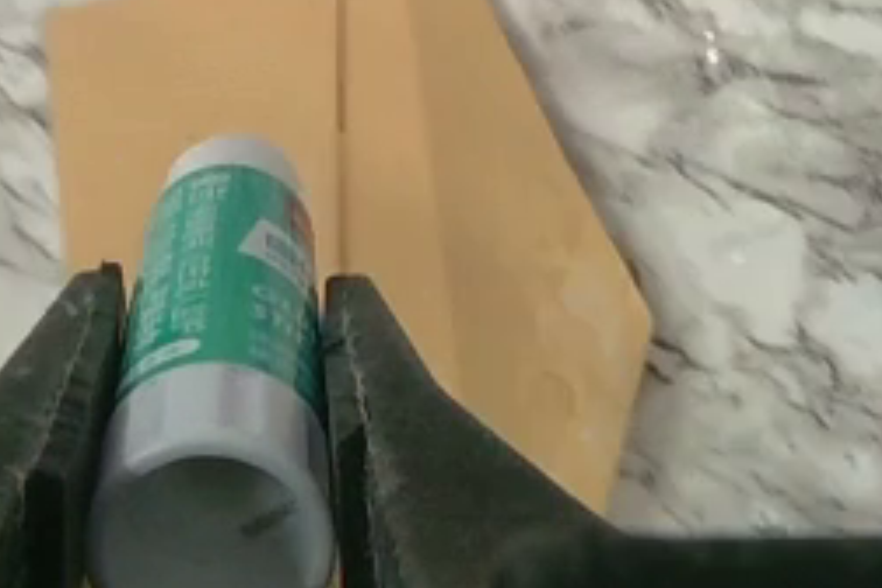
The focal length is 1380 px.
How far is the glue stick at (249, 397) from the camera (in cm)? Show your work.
True span ≈ 1.7 cm
Edges: (120, 397), (320, 397)
Span in pixels = 320 − 120 = 200 px
Depth = focal length × true span / span in pixels = 1380 × 1.7 / 200 = 11.7 cm
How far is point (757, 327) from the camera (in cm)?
31.0
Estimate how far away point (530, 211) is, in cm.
32.5
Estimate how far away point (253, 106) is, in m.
0.369
